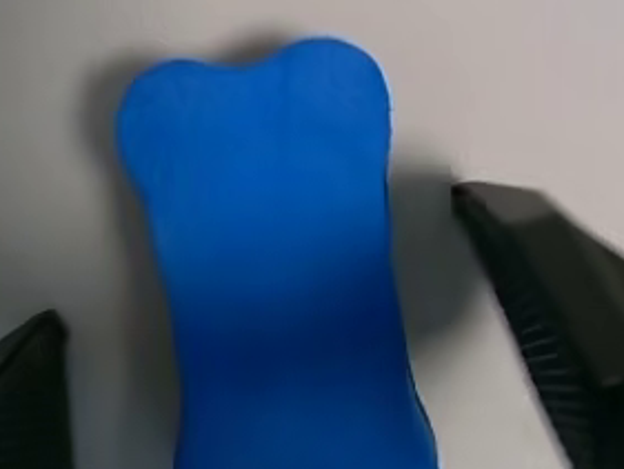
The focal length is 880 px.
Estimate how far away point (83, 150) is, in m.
0.146
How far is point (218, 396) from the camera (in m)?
0.128
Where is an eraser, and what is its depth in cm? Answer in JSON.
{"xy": [280, 332], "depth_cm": 12.6}
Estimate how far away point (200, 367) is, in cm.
12.8
